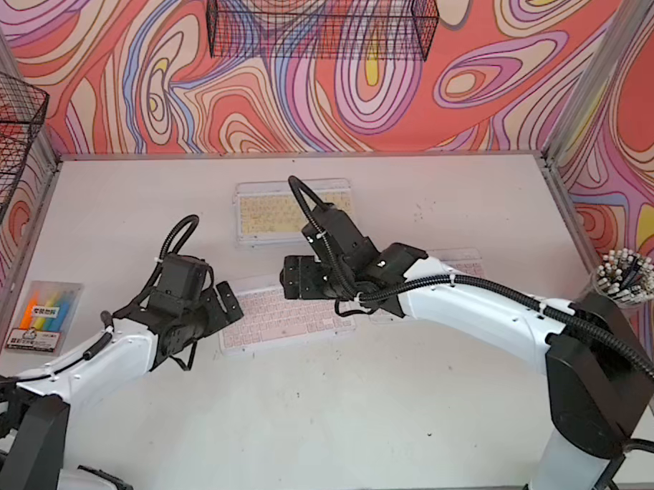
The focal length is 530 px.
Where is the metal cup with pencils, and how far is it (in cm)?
(631, 274), 84.6 cm
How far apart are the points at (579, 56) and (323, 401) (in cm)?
84.9
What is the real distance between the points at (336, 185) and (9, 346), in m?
0.699
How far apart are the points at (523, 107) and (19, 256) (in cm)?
114.3
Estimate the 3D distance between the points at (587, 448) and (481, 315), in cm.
15.0
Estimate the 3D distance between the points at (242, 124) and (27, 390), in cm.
82.6
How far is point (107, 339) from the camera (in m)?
0.570
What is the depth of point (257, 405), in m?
0.892
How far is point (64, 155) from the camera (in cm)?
125.9
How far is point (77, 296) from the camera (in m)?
0.993
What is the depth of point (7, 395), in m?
0.470
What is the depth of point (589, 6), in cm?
98.1
